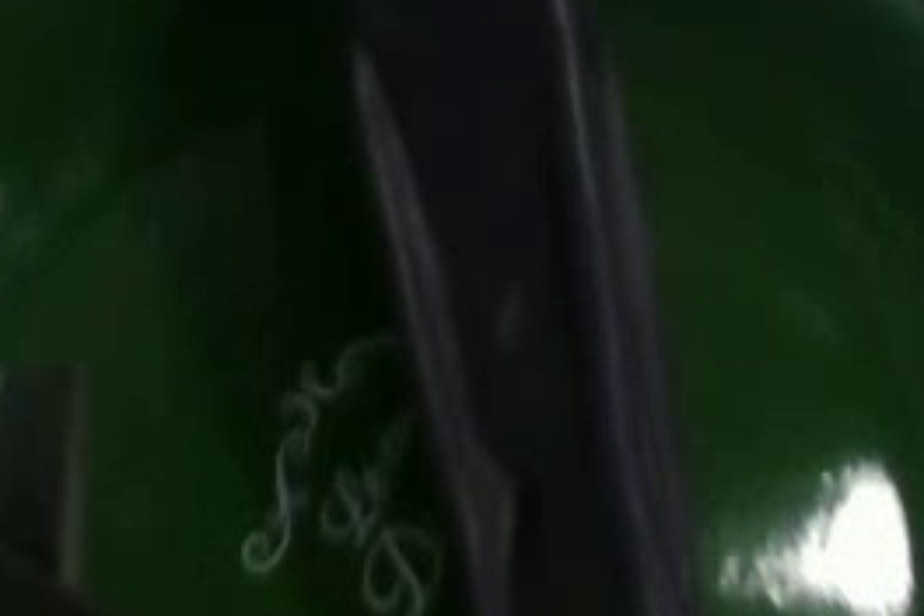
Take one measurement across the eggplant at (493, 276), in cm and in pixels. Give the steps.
True size ≈ 3.5 cm
Edge pixels: (399, 297), (642, 244)
Apparent size = √((642 − 399)² + (297 − 244)²) = 249 px
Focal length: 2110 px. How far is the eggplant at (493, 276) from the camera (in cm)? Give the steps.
Distance from the camera = focal length × true size ÷ apparent size = 2110 × 3.5 ÷ 249 = 29.7 cm
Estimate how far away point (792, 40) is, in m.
0.343
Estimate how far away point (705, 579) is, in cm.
32.6
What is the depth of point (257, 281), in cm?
33.7
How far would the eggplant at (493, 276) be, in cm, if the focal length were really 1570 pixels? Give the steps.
Distance from the camera = focal length × true size ÷ apparent size = 1570 × 3.5 ÷ 249 = 22.1 cm
